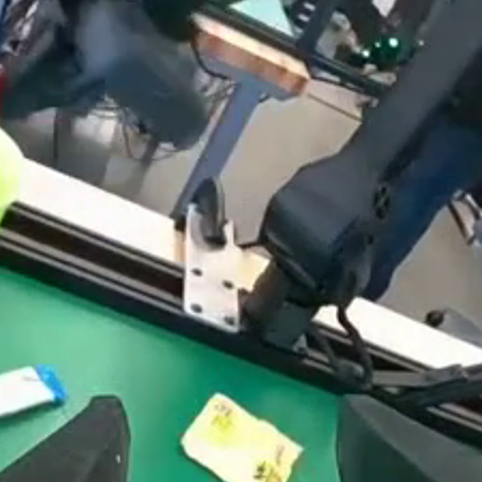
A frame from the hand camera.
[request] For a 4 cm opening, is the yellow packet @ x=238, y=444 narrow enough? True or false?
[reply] False
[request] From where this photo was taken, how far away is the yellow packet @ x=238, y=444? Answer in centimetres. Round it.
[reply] Approximately 50 cm.
